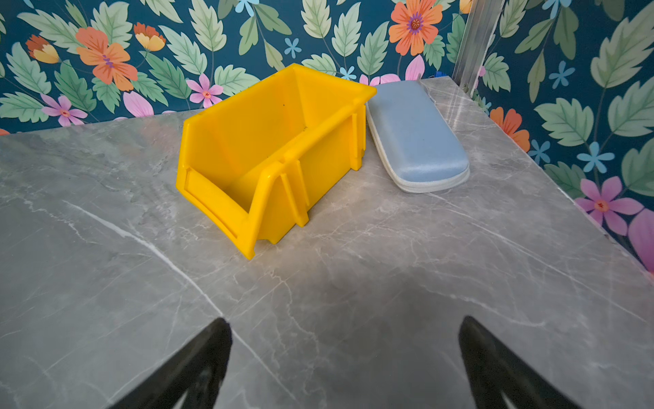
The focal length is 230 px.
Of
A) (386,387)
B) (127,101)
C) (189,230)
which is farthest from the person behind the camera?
(127,101)

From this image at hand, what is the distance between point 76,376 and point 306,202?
19.1 cm

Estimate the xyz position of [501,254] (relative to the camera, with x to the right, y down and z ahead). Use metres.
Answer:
(0.133, 0.045, 0.191)

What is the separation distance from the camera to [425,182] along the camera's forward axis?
0.702 feet

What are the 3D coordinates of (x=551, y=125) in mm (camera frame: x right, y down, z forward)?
(269, -86, 295)

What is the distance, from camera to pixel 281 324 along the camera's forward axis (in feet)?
0.55

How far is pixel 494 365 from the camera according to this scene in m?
0.07

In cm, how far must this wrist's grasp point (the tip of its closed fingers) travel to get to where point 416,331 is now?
9.3

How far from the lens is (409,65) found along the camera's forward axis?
413 mm

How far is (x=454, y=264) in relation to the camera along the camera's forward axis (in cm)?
18.9

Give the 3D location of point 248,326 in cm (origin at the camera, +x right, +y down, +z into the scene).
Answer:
(-6.9, 8.9, 16.9)

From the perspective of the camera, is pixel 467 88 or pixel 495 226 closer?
pixel 495 226

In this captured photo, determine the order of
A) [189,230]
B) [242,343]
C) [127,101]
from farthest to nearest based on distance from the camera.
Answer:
[127,101] → [189,230] → [242,343]

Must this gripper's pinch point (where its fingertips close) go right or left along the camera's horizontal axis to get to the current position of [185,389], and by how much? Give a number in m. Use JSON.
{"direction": "left", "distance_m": 0.046}

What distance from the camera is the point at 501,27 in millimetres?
344

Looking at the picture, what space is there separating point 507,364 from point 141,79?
53.1 centimetres

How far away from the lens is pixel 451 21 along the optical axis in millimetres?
373

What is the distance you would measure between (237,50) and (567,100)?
17.84 inches

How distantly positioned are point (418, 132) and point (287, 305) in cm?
19.5

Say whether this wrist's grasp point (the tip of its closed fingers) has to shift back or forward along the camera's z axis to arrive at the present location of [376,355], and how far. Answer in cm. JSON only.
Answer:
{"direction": "forward", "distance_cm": 5.9}

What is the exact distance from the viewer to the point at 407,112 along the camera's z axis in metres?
0.26

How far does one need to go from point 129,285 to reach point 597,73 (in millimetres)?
487

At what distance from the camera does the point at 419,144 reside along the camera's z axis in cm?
22.8

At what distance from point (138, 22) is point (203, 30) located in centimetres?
8.5

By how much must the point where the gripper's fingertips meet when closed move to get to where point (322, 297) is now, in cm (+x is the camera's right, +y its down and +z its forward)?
(-1.4, 2.3, 8.5)

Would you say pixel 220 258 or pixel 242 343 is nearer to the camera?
pixel 242 343

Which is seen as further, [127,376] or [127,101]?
[127,101]
